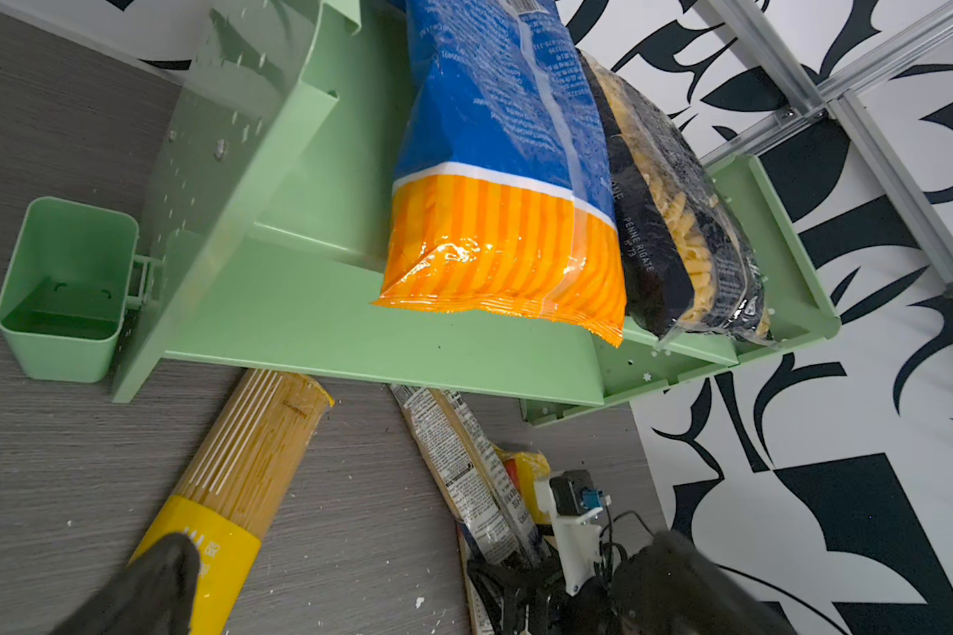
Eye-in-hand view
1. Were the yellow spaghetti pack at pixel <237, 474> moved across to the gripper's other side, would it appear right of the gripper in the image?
yes
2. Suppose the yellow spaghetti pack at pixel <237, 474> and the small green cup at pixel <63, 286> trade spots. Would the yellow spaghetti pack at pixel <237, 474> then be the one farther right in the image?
no
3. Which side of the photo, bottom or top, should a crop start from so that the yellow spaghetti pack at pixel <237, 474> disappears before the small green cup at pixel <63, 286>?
bottom
